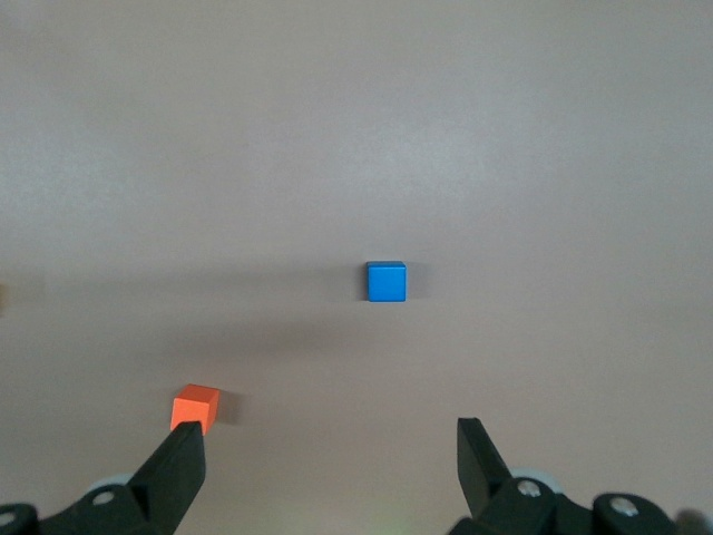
Q: Supposing the image were spun a quarter turn twice, would the orange-red cube near [196, 401] lie to the right or left of the blue block near [387, 275]? Answer in JSON.
A: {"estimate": "right"}
Q: Taking x as the pixel column, increasing rightward, which object would argmin over x return: the blue block near [387, 275] or the orange-red cube near [196, 401]? Answer in JSON.
A: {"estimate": "the orange-red cube"}
